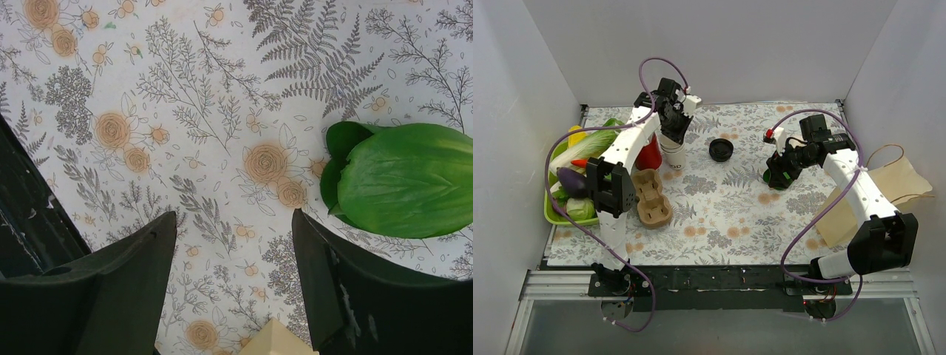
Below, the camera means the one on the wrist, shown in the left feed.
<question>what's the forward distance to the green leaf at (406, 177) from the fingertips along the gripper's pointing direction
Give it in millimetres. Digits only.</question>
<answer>62</answer>
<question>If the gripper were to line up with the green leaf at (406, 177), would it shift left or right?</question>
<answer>right</answer>
